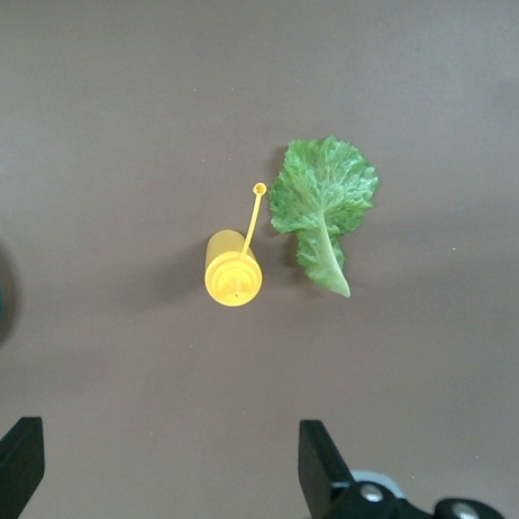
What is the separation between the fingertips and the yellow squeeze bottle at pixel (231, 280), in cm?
I'd put it at 19.6 cm.
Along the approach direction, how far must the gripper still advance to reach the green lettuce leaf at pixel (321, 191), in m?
0.314 m ahead.
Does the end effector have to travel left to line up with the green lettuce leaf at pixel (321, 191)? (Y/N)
N.
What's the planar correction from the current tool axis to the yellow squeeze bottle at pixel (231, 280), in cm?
Move 3.5 cm to the right and 3.1 cm up.
